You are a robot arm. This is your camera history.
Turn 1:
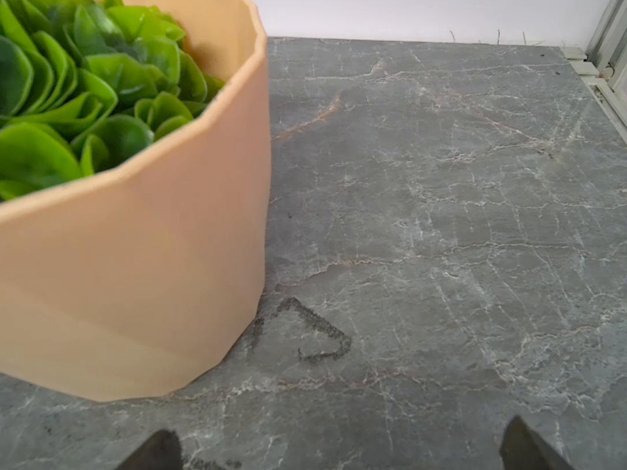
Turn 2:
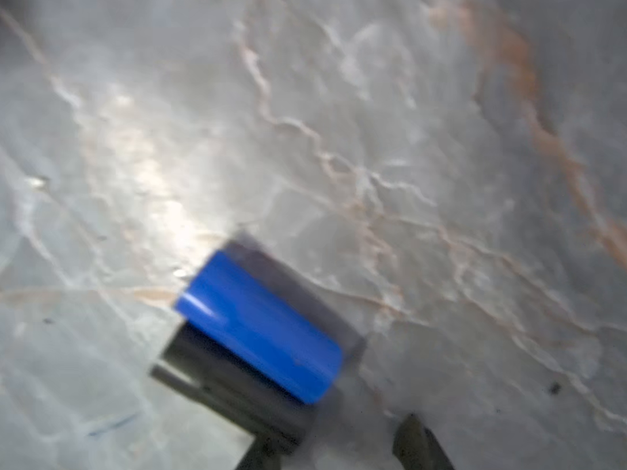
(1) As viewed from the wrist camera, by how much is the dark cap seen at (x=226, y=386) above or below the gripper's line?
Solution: up by 2.5 centimeters
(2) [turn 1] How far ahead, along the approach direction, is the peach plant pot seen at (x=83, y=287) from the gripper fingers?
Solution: about 1.4 centimeters
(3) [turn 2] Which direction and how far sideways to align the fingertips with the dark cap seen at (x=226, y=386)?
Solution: left by 2.3 centimeters
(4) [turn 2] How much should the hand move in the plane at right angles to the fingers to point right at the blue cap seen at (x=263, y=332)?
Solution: left by 1.5 centimeters, up by 3.5 centimeters
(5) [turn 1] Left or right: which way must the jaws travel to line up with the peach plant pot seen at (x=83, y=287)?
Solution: left
